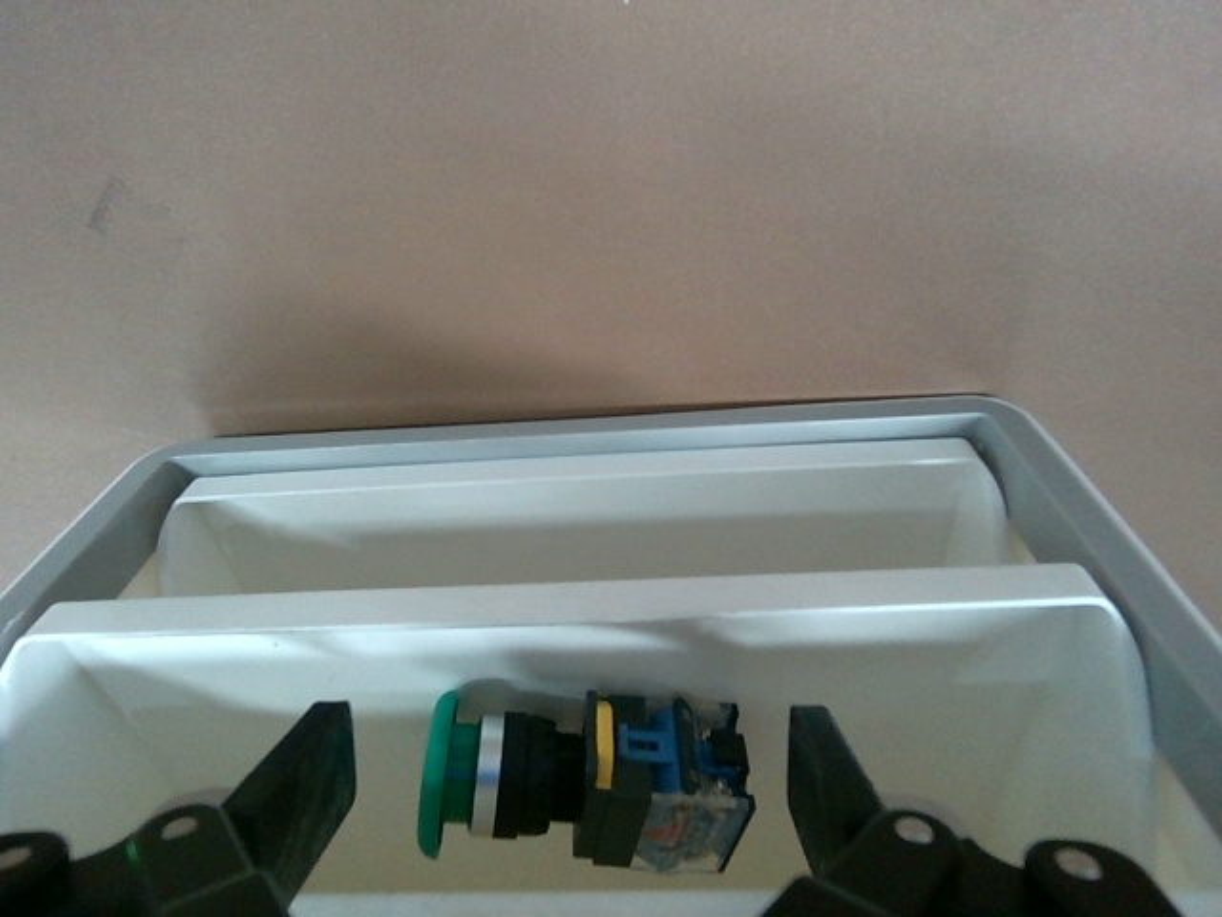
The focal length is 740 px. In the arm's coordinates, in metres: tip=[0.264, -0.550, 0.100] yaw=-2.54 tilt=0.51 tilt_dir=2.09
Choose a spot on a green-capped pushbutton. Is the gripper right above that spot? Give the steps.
Green-capped pushbutton: pixel (518, 774)
Where the gripper would land: (578, 674)
Error right in the image ≈ -0.013 m
Error up in the image ≈ -0.014 m
Image right, in the arm's axes = (cos(yaw), sin(yaw)) = (cos(-2.54), sin(-2.54)) = (-0.824, -0.566)
Image up, in the arm's axes = (-sin(yaw), cos(yaw)) = (0.566, -0.824)
Move = error right × image right + error up × image up = -0.013 × (-0.824, -0.566) + (-0.014) × (0.566, -0.824) = (0.003, 0.019) m
Goal = tip + move = (0.264, -0.550) + (0.003, 0.019) = (0.267, -0.531) m
Length of the move = √(0.003² + 0.019²) = 0.019 m
Lined up (within 0.02 m)? 0.019 < 0.02, so yes
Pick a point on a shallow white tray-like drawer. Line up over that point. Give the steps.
Shallow white tray-like drawer: pixel (575, 602)
Where the gripper would land: (578, 674)
Error right in the image ≈ 0.001 m
Error up in the image ≈ 0.020 m
Image right, in the arm's axes = (cos(yaw), sin(yaw)) = (cos(-2.54), sin(-2.54)) = (-0.824, -0.566)
Image up, in the arm's axes = (-sin(yaw), cos(yaw)) = (0.566, -0.824)
Move = error right × image right + error up × image up = 0.001 × (-0.824, -0.566) + 0.020 × (0.566, -0.824) = (0.010, -0.017) m
Goal = tip + move = (0.264, -0.550) + (0.010, -0.017) = (0.274, -0.567) m
Length of the move = √(0.010² + (-0.017)²) = 0.01972 m
Lined up to begin with (within 0.02 m)? 0.01972 < 0.02, so yes
